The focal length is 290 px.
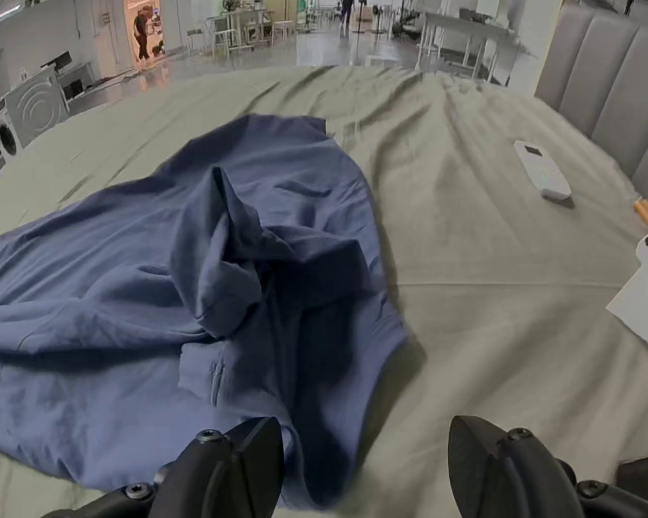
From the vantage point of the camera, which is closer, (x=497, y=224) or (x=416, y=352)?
(x=416, y=352)

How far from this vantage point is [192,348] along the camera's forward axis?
15.1 cm

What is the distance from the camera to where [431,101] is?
0.477m

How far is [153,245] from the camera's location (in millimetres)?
233

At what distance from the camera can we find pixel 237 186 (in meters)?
0.268

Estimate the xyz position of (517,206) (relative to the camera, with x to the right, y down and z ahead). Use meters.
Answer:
(0.200, -0.062, 0.259)

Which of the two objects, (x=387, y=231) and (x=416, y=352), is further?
(x=387, y=231)

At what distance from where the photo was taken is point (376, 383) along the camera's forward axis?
140 millimetres

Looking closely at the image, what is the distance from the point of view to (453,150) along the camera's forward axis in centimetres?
33.5

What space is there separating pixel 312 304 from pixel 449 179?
8.35 inches

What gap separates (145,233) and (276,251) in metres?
0.159

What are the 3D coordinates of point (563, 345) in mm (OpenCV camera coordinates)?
(170, 58, 153)

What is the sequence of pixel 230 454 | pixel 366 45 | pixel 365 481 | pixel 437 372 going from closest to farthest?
1. pixel 230 454
2. pixel 365 481
3. pixel 437 372
4. pixel 366 45

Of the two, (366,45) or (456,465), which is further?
(366,45)

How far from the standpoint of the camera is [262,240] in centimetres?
16.1

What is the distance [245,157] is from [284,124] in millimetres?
71

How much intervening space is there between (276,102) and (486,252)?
0.432 metres

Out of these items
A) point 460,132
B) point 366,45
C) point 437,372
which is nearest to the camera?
point 437,372

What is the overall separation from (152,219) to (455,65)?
4604mm

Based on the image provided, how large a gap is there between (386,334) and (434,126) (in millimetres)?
360

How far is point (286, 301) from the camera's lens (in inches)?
6.86

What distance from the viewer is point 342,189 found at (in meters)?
0.256

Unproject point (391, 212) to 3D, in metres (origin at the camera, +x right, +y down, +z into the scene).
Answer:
(0.059, -0.042, 0.251)
